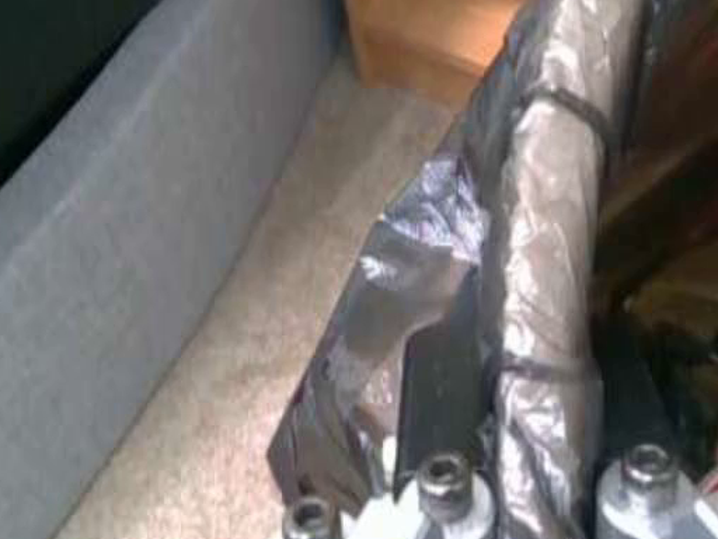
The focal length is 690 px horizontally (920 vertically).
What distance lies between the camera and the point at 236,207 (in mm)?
663

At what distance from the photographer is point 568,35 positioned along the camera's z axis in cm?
11.8

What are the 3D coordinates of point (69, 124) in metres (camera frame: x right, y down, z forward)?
(-0.205, -0.078, 0.530)

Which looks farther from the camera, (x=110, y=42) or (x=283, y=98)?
(x=283, y=98)

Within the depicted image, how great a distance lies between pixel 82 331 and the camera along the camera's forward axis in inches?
21.94

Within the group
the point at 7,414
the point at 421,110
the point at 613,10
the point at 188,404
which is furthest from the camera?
the point at 421,110

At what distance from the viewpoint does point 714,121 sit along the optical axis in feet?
0.573

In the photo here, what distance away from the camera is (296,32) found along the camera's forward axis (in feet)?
2.235

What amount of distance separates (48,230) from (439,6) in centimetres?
38.8

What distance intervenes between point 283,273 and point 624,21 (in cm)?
55.4

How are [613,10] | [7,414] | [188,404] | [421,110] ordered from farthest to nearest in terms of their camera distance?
[421,110], [188,404], [7,414], [613,10]

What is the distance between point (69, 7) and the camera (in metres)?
0.495

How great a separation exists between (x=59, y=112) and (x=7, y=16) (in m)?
0.076

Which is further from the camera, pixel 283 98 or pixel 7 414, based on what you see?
pixel 283 98

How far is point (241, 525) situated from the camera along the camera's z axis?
550mm

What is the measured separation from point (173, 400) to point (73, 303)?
0.115 m

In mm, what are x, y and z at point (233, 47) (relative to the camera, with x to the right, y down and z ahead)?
(-105, -143, 615)

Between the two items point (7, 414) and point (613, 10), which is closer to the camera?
point (613, 10)

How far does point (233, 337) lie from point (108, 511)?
14.5 centimetres

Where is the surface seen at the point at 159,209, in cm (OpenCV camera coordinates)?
(-15.8, -3.6, 58.6)

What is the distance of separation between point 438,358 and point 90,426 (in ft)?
1.726

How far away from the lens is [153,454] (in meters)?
0.602

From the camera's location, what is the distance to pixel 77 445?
586 mm
